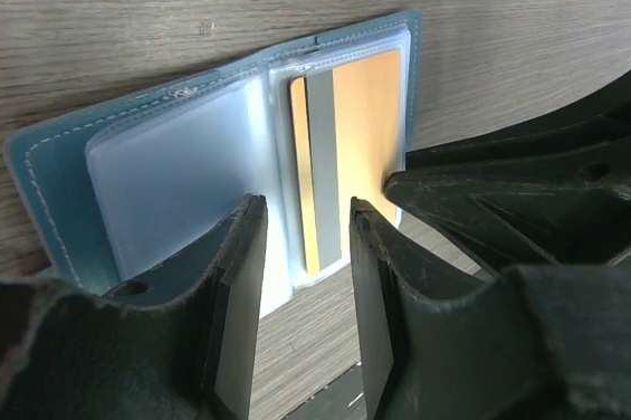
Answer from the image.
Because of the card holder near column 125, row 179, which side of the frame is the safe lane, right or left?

right

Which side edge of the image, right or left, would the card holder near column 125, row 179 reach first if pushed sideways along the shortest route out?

left

